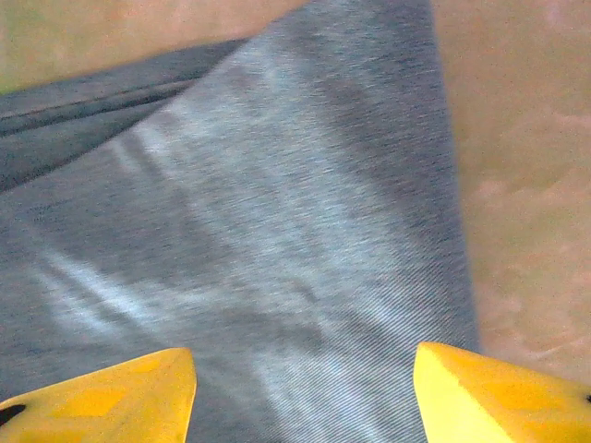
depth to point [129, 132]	0.201 metres
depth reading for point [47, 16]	0.222 metres
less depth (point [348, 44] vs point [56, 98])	Point [348, 44]
